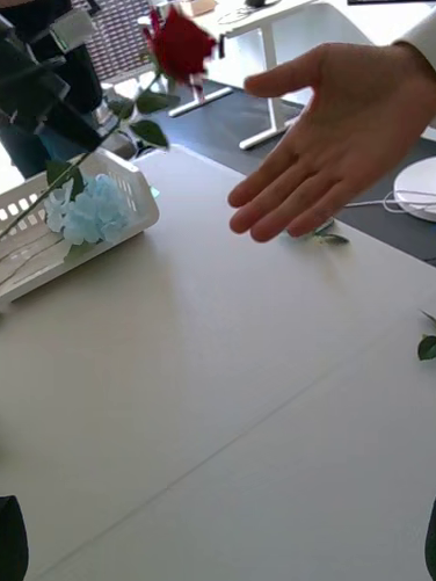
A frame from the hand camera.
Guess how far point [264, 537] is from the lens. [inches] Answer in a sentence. In this image, the depth of point [264, 537] is roughly 17.5 in.
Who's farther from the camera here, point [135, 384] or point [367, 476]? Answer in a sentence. Between point [135, 384] and point [367, 476], the object deeper in the scene is point [135, 384].
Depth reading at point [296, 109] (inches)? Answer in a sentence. The camera sees point [296, 109] at a depth of 125.6 in.
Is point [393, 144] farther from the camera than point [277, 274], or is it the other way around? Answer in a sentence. From the camera's viewpoint, the farther of point [393, 144] and point [277, 274] is point [277, 274].
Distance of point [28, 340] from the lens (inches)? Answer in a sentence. Point [28, 340] appears at a camera distance of 29.7 in.
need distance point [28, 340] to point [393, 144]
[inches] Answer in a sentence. The 3D distance between point [28, 340] and point [393, 144] comes to 24.9 in.
